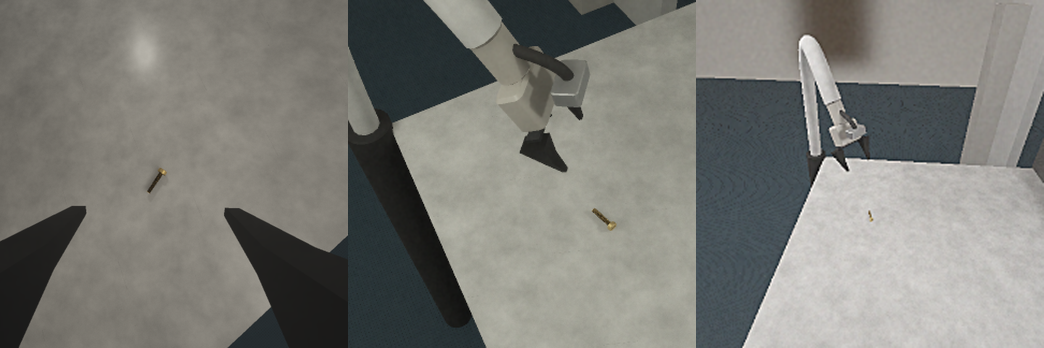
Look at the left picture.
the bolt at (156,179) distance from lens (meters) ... 0.300
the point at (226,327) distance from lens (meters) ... 0.280
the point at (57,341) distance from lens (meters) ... 0.266
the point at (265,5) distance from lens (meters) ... 0.367
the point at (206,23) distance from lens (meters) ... 0.360
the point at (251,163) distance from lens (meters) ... 0.320
